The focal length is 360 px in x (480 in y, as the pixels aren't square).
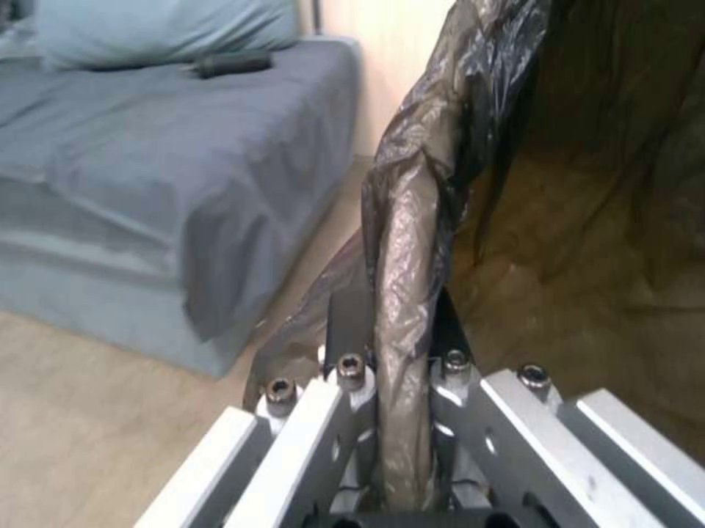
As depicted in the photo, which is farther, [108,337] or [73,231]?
[108,337]

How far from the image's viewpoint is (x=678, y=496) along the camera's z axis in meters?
0.063

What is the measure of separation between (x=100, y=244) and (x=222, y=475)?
1.827 feet

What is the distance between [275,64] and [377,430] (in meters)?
0.877

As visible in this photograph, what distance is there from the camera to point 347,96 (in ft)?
3.034

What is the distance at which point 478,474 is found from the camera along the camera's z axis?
95 millimetres

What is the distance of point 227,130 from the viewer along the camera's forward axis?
1.879ft

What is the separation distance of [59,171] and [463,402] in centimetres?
61.0

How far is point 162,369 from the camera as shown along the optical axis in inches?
25.50

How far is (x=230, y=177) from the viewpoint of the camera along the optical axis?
509 mm

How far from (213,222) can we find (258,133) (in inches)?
6.36

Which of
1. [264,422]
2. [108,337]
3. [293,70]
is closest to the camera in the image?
[264,422]

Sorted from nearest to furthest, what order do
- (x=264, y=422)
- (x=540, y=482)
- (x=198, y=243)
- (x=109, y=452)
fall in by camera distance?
(x=540, y=482)
(x=264, y=422)
(x=198, y=243)
(x=109, y=452)

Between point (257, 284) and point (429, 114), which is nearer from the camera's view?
point (429, 114)

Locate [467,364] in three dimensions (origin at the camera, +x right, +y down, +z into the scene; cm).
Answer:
(3.4, 2.0, 10.3)

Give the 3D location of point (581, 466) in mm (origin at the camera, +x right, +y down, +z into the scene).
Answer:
(44, 28, 68)

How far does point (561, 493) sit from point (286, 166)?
0.620 m

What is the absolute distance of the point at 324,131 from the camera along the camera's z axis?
0.788 metres

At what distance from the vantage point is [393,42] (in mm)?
1032

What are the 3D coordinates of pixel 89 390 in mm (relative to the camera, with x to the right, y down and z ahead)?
(-452, 158, 624)

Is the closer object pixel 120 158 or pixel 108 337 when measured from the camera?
pixel 120 158

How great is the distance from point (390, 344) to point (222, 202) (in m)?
0.442

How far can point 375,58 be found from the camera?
1.065 m
